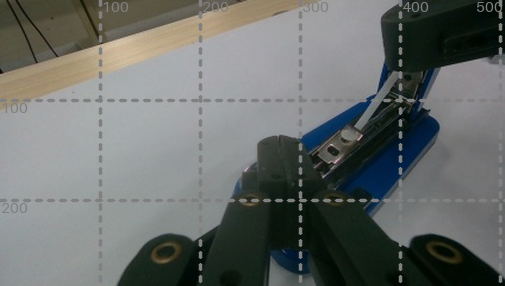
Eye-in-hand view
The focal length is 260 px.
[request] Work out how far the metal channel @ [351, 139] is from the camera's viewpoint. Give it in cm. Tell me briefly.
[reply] About 12.8 centimetres.
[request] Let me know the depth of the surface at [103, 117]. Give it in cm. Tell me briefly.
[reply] The surface at [103, 117] sits about 17.9 centimetres away.
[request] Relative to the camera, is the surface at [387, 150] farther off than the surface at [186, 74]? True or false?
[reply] False.
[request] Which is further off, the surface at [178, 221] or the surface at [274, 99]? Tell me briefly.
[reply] The surface at [274, 99], I'd say.
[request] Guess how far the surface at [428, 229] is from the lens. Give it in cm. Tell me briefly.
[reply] The surface at [428, 229] sits about 12.8 centimetres away.
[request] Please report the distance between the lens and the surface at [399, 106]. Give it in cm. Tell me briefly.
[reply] Somewhere near 14.4 centimetres.
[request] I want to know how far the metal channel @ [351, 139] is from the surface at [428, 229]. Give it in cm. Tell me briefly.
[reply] 5.9 centimetres
